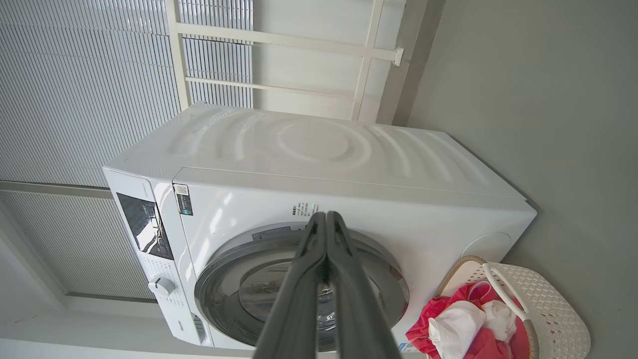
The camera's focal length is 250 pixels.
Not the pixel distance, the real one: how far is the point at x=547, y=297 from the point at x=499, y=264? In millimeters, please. 87mm
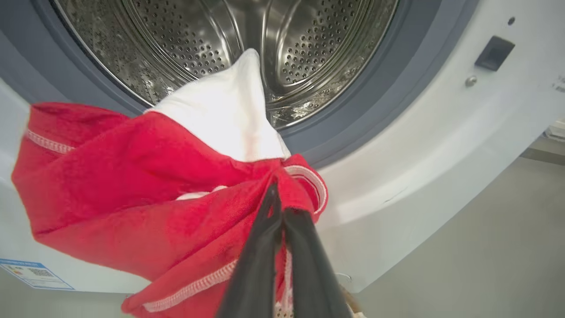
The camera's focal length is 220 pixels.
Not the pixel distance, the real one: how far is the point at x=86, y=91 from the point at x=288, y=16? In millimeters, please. 372mm
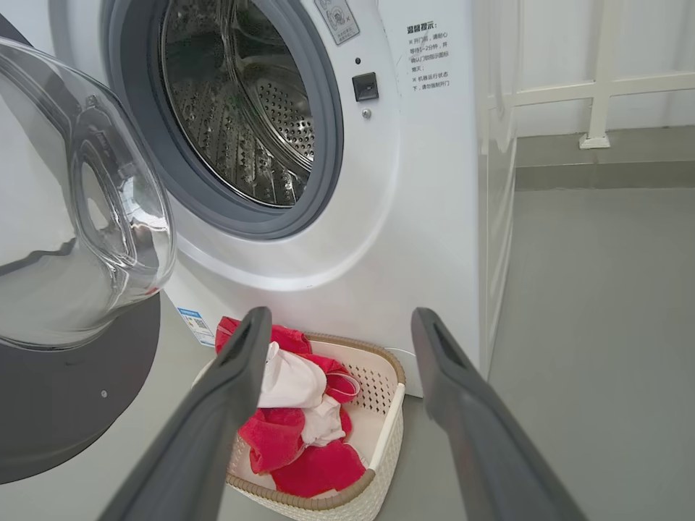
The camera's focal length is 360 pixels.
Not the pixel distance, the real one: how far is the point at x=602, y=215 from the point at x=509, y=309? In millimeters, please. 445mm
